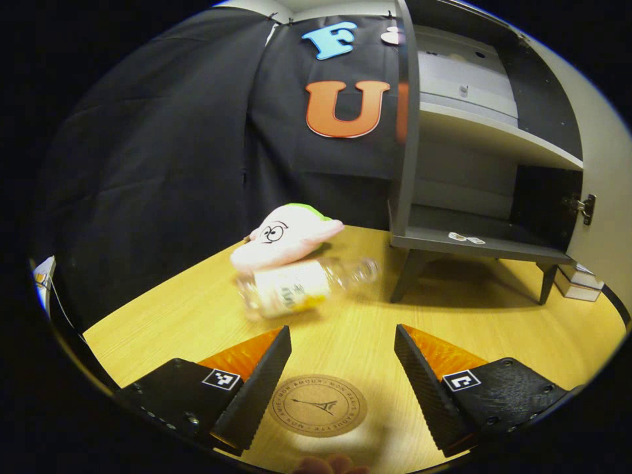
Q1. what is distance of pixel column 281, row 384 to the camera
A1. Pixel column 281, row 384 sits about 16.9 cm away.

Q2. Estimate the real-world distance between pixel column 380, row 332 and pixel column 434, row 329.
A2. Around 8.0 cm, point to point.

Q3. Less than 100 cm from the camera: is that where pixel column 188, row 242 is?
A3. yes

